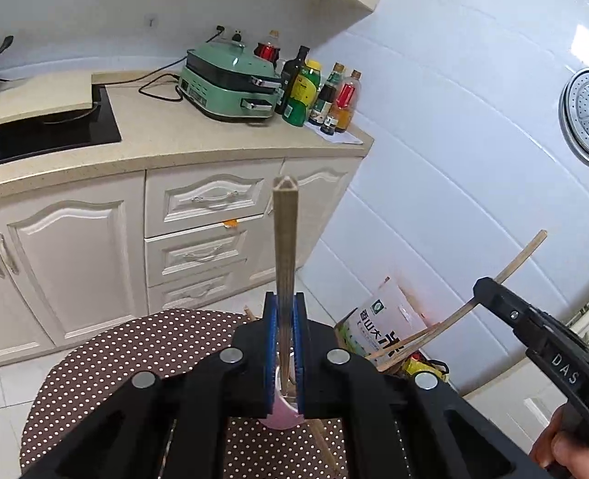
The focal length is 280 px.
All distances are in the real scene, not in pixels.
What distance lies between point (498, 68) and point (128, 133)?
1075 mm

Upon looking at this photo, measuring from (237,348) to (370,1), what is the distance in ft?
3.997

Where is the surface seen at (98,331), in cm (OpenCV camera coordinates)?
(-69.3, 33.7, 79.6)

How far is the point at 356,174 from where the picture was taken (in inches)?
44.25

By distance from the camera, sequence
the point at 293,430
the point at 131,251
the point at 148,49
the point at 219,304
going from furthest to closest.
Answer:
the point at 219,304
the point at 148,49
the point at 131,251
the point at 293,430

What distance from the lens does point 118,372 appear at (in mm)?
293

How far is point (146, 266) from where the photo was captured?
0.749 meters

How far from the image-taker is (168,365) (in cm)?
33.4

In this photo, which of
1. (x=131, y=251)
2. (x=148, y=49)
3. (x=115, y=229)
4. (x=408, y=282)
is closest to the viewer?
(x=115, y=229)

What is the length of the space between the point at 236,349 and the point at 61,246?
67.1 centimetres

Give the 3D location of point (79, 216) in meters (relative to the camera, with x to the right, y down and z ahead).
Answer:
(-0.472, -0.047, 0.491)

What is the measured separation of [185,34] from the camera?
0.787m

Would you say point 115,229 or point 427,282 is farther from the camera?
point 427,282

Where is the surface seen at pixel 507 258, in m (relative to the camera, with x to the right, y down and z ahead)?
(0.699, 0.069, 0.734)

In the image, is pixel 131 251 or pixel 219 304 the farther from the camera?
pixel 219 304

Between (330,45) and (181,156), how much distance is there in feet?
2.950

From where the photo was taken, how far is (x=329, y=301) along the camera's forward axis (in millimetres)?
1404

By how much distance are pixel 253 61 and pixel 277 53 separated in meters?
0.333

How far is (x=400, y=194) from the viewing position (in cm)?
99.8

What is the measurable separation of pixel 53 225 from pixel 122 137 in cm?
25.5

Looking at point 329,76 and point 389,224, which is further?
point 389,224

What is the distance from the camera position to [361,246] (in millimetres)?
1186

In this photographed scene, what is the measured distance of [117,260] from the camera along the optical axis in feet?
2.157
